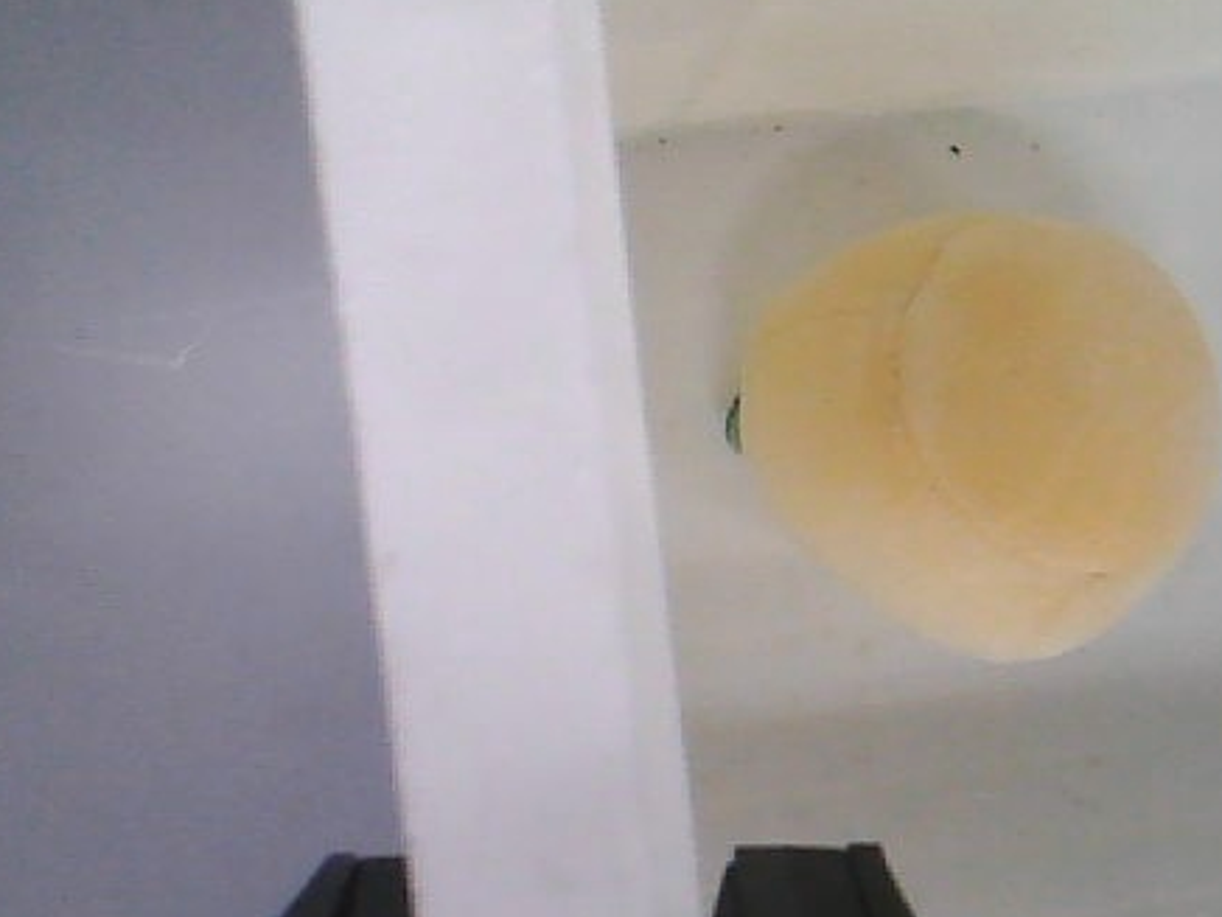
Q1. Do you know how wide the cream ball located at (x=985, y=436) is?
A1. 8.2cm

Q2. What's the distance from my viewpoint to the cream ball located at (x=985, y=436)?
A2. 23.6cm

